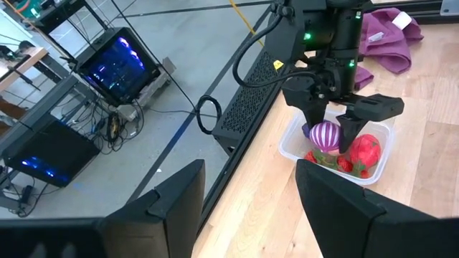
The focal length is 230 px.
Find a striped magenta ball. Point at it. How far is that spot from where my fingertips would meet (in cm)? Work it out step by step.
Where the fingertips would meet: at (252, 171), depth ~ 11.0 cm
Striped magenta ball: at (324, 133), depth ~ 36.9 cm
Forward = object depth - fingertip depth = 36.9 - 11.0 = 25.9 cm
Right of the fingertips ~ 13.8 cm
Down from the fingertips ~ -1.5 cm
Total distance = sqrt(forward**2 + right**2 + down**2) = sqrt(25.9**2 + 13.8**2 + (-1.5)**2) = 29.4 cm
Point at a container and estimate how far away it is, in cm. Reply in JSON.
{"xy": [295, 145], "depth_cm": 47.4}
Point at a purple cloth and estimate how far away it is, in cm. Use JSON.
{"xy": [388, 49], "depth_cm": 50.6}
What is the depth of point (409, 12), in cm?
56.9
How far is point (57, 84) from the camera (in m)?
2.135
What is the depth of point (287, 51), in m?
0.277
